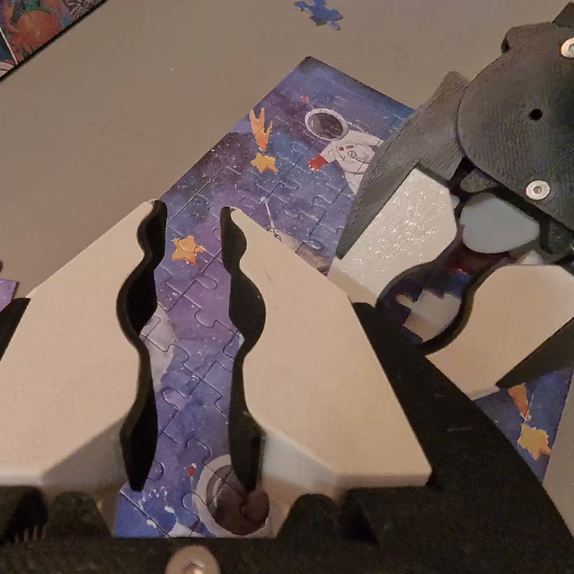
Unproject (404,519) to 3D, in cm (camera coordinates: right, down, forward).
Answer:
(1.3, 2.9, 6.5)

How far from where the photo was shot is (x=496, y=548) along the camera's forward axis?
64 mm

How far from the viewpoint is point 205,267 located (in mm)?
229

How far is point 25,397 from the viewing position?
6.9 cm

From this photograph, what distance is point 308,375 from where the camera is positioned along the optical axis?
8.2 cm

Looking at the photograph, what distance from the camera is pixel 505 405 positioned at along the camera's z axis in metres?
0.238

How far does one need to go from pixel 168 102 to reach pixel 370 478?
0.866 feet

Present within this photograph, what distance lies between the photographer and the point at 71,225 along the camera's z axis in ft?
0.719

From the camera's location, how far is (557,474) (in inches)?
9.02

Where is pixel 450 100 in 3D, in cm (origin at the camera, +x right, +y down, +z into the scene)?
(5.1, -6.3, 16.4)

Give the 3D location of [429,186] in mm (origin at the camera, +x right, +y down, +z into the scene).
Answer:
(45, -35, 167)

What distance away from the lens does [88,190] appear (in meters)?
0.231

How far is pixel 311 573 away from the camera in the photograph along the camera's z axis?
54mm
